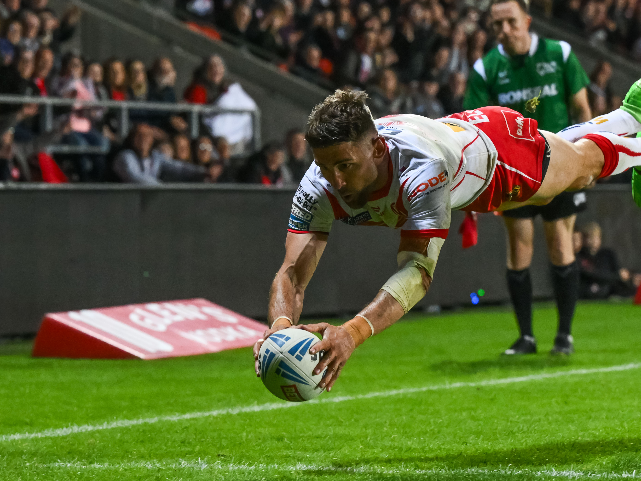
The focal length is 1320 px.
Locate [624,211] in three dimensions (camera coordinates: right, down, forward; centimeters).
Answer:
(387, -36, 1686)

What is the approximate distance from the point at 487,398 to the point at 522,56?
9.78 ft

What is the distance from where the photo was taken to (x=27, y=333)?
1195 centimetres

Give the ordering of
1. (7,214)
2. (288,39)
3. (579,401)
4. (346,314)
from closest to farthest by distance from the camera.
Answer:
1. (579,401)
2. (7,214)
3. (346,314)
4. (288,39)

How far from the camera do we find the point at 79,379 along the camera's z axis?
9120mm

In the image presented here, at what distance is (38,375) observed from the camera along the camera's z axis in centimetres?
940

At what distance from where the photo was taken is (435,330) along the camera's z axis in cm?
1266

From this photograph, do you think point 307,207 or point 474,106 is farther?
point 474,106

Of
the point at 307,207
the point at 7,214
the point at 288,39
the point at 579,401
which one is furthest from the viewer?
the point at 288,39

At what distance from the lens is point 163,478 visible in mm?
5331

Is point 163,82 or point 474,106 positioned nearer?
point 474,106

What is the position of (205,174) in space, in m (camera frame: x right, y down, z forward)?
(-1.18, -0.67, 13.55)

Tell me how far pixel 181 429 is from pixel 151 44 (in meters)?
10.6

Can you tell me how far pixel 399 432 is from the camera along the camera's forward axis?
6539 millimetres

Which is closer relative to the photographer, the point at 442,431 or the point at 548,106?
the point at 442,431

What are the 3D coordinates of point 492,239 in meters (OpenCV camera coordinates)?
(2.02, -0.01, 15.53)

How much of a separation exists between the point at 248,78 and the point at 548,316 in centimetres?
519

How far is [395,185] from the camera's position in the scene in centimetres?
562

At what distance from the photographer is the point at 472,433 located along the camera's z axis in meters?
6.43

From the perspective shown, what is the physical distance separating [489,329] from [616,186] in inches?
187

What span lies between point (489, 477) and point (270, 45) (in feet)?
41.1

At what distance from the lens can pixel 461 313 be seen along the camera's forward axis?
14815mm

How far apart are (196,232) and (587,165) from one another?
254 inches
